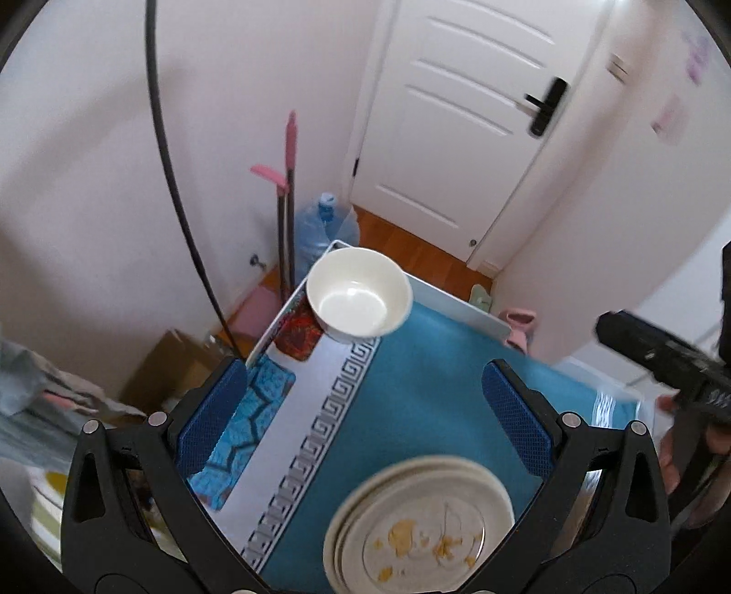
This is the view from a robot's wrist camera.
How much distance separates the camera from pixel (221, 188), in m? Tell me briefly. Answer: Relative to the camera, pixel (221, 188) sits at a depth of 0.64 m.
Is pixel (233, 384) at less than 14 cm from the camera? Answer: Yep
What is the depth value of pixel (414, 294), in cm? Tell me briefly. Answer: Pixel (414, 294) sits 34 cm from the camera.
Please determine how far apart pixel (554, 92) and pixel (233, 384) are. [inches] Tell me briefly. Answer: A straight line from pixel (554, 92) to pixel (233, 384) would be 45 in long.
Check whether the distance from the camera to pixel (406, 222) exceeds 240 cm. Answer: Nope
